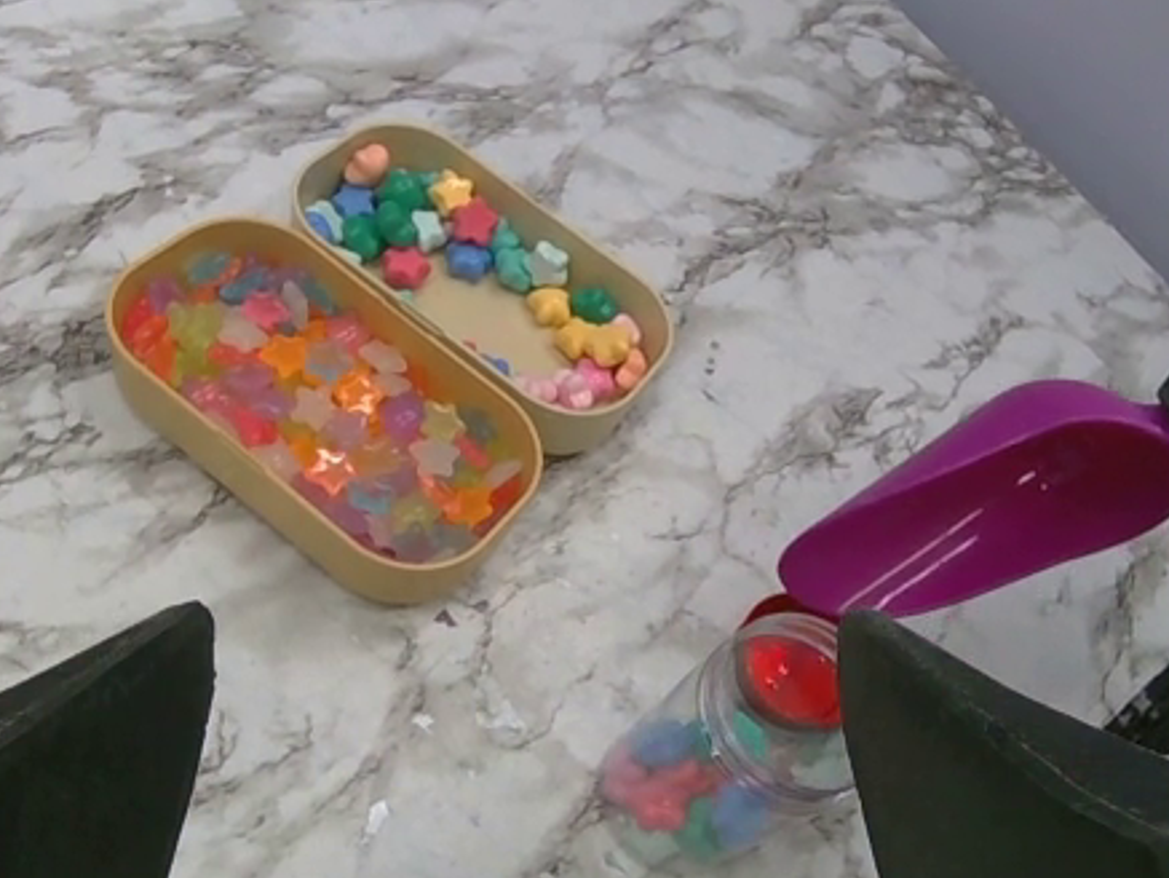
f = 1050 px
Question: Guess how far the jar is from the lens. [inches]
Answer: 12.9

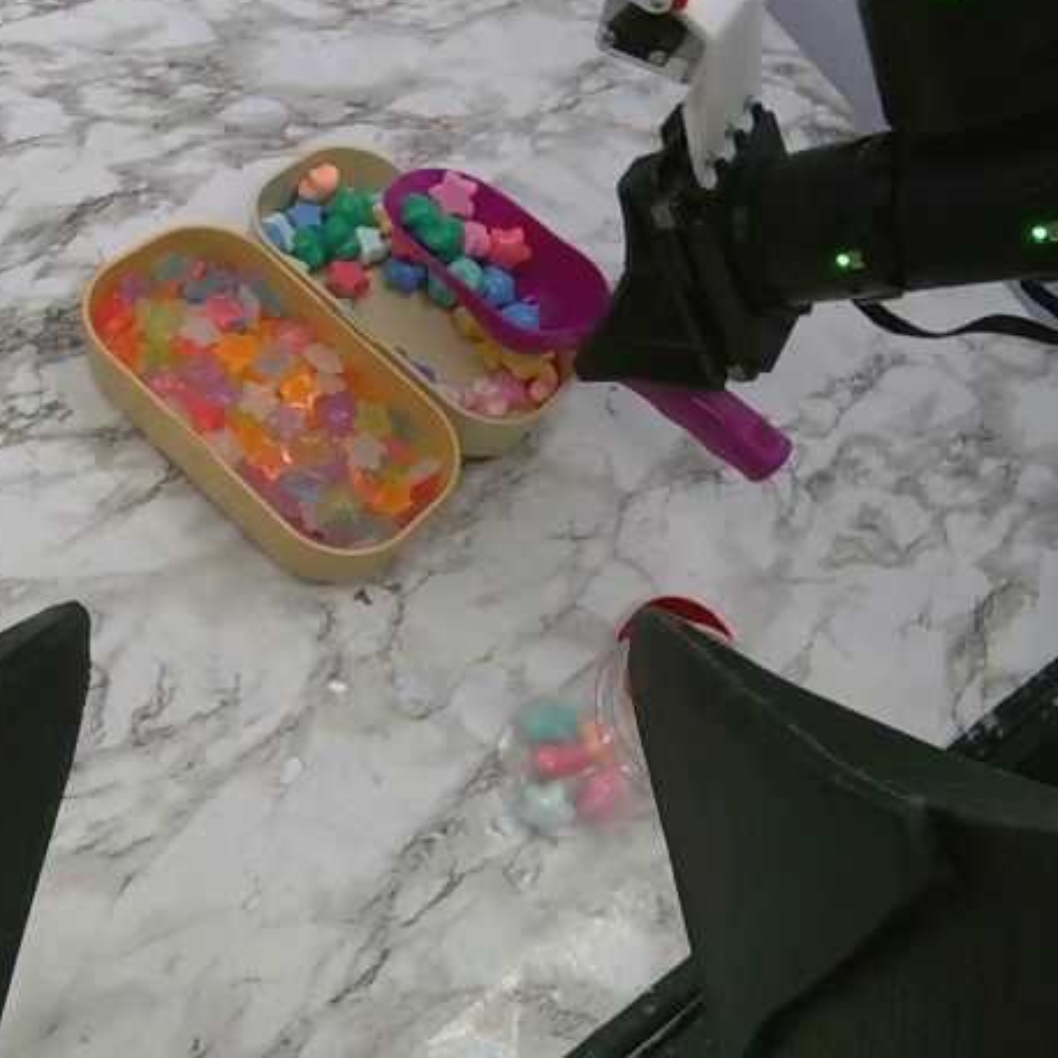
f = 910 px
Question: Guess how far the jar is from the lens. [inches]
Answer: 15.7

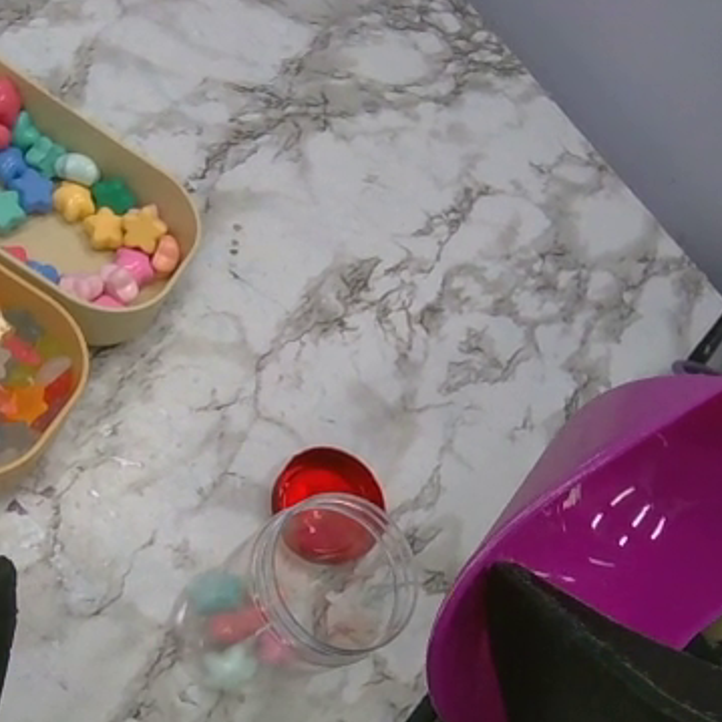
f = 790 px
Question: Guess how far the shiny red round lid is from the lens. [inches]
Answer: 17.3

